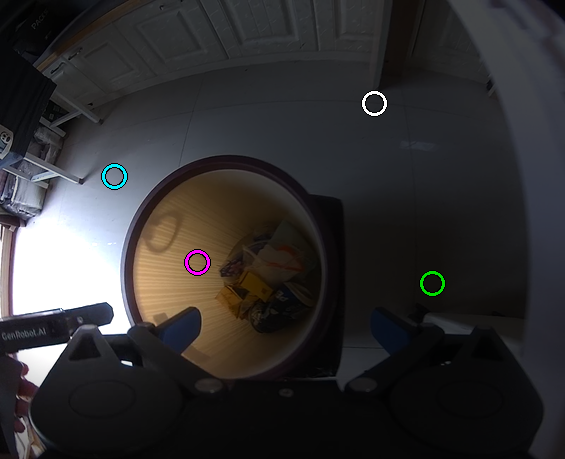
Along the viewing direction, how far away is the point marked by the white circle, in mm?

762

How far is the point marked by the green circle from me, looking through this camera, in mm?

666

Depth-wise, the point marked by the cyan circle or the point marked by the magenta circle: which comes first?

point marked by the magenta circle

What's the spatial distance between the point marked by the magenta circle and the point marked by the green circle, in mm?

620

